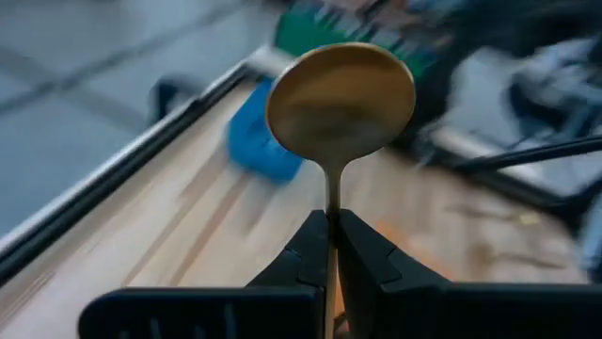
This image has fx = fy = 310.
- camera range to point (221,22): 300.2 cm
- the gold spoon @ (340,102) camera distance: 8.9 cm
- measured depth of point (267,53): 76.3 cm
